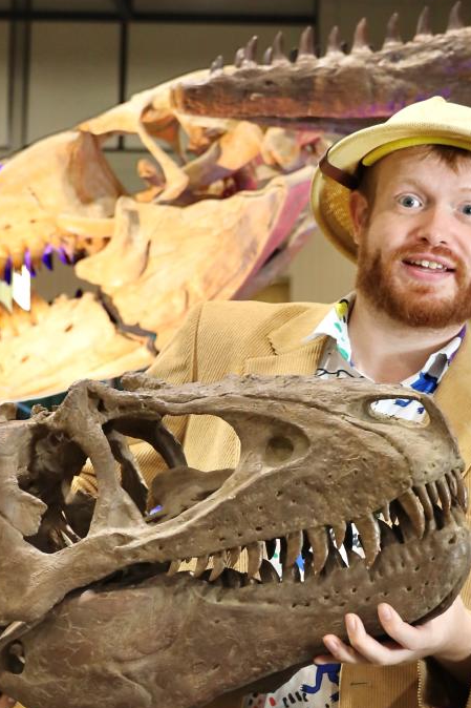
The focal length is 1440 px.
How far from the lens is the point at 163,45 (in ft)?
52.7

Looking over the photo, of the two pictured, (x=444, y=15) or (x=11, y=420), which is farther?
(x=444, y=15)

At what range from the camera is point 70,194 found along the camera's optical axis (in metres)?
4.46

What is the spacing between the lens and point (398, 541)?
5.16 ft

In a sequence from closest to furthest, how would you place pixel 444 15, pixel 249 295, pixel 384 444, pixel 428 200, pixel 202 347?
pixel 384 444, pixel 428 200, pixel 202 347, pixel 249 295, pixel 444 15

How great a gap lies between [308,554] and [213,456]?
512 millimetres

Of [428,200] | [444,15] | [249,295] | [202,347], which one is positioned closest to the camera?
[428,200]

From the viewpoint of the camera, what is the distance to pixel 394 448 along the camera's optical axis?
1525mm

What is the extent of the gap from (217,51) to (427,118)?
46.6ft

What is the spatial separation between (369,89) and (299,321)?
3.73 ft

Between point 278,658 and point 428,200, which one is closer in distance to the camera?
point 278,658

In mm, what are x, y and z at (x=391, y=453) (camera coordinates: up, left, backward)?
(-105, -165, -1520)

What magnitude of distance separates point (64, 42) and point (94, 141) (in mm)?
12042

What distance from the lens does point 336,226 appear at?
2393mm

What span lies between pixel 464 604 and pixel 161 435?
49 cm

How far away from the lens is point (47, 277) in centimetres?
505

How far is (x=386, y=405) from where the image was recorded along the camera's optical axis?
6.90 ft

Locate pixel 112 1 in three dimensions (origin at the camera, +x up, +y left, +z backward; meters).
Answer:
(3.79, 1.32, -15.90)

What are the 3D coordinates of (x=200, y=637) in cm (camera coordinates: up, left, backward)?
(-31, 4, -157)

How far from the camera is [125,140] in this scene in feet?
48.3

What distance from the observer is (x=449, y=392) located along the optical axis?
82.6 inches

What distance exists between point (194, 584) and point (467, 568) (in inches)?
12.1
